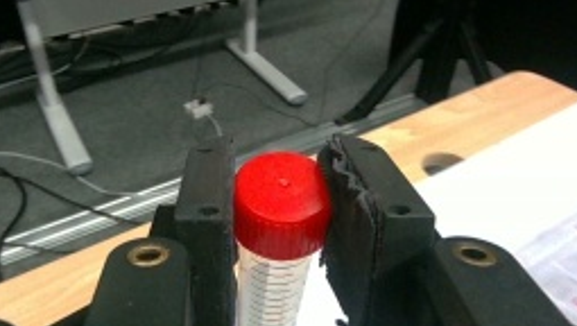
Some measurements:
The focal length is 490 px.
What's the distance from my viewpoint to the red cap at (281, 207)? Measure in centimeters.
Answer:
It's about 8.9 centimeters away.
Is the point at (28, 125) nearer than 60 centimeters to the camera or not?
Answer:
No
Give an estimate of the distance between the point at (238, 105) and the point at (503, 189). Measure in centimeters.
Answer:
It's about 126.6 centimeters.
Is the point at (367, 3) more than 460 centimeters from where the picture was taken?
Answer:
No
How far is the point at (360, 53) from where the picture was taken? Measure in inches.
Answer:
About 78.6 inches from the camera.
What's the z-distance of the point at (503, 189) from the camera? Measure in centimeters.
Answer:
About 45.3 centimeters from the camera.
